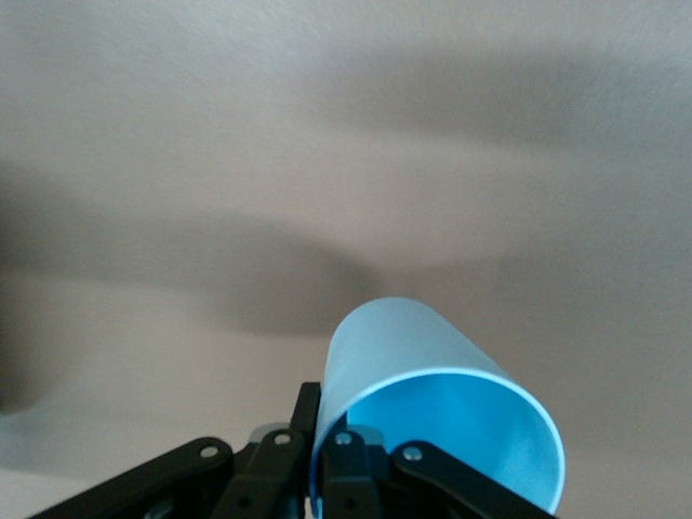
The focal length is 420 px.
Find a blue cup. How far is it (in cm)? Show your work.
Pixel: (404, 375)
Edges: (320, 408), (539, 404)
Size in the image = √((539 − 320)² + (408 − 404)²) = 219 px
Actual size ≈ 6.6 cm
Distance = focal length × actual size ÷ size in the image = 420 × 6.6 ÷ 219 = 12.7 cm
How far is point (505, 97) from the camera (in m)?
0.19
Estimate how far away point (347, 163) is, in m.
0.21
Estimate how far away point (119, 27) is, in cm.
18.7
